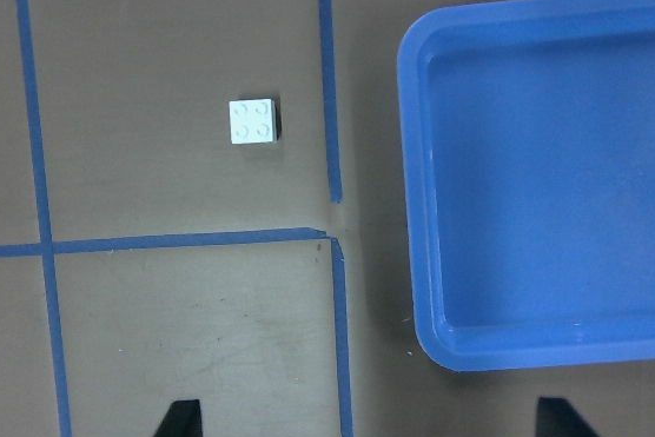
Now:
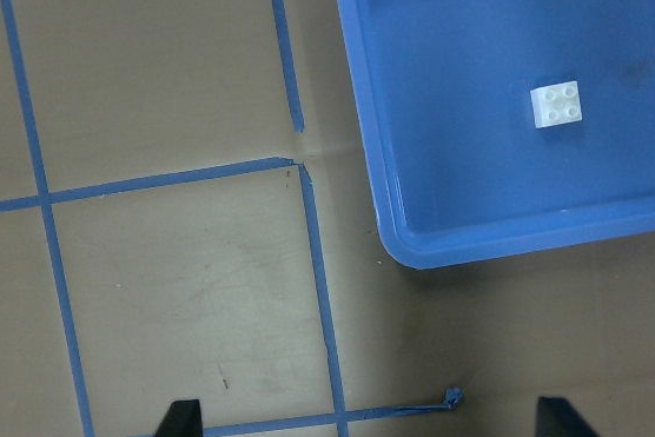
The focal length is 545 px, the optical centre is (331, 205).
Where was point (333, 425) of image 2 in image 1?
out of view
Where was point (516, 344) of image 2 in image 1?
out of view
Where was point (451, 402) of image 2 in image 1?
out of view
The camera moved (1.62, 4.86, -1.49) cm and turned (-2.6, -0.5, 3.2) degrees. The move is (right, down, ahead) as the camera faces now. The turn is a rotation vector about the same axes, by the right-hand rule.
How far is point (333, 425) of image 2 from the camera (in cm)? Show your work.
Match in image 1: out of view, so can't triangulate
Estimated depth ≈ 50.5 cm
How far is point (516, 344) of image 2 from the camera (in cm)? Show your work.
Match in image 1: out of view, so can't triangulate
Estimated depth ≈ 48.7 cm
